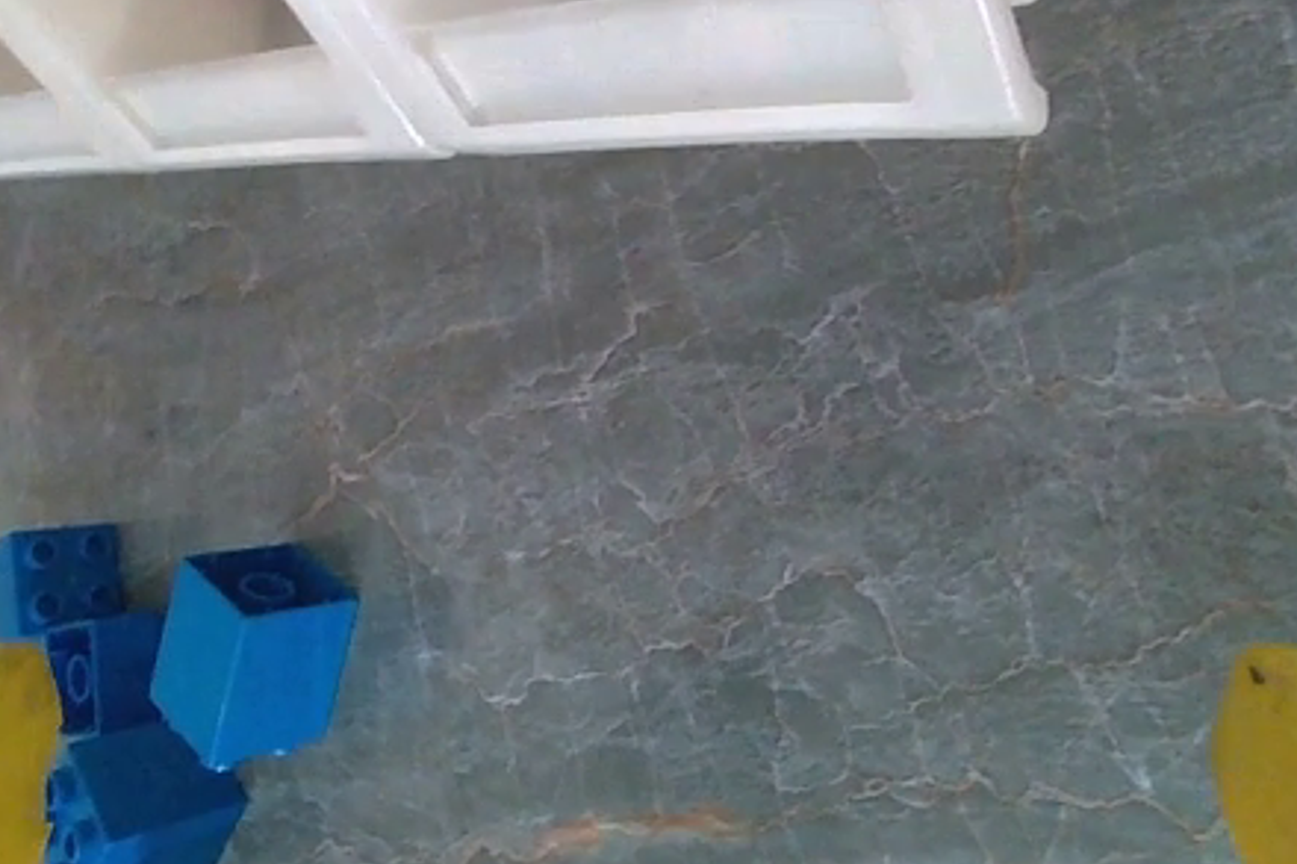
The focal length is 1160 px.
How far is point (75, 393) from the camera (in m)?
0.391
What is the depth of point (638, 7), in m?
0.176
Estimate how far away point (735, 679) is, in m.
0.211
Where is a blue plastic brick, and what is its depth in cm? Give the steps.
Location: (257, 629)
Edge pixels: (227, 765), (277, 547)
Apparent size = √((277 − 227)² + (765 − 547)²) = 224 px
Physical size ≈ 5.2 cm
Depth = focal length × physical size ÷ apparent size = 1160 × 5.2 ÷ 224 = 26.9 cm
